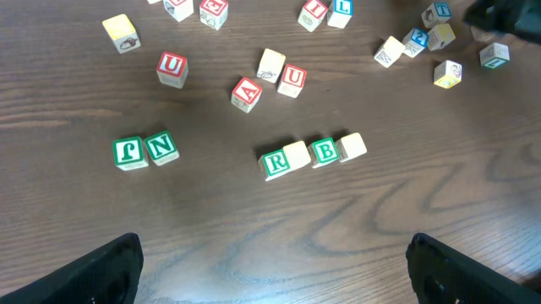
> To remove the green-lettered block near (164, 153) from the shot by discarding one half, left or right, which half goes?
left
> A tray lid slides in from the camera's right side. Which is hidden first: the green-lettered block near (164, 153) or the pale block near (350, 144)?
the pale block
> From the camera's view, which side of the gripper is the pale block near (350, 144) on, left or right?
right
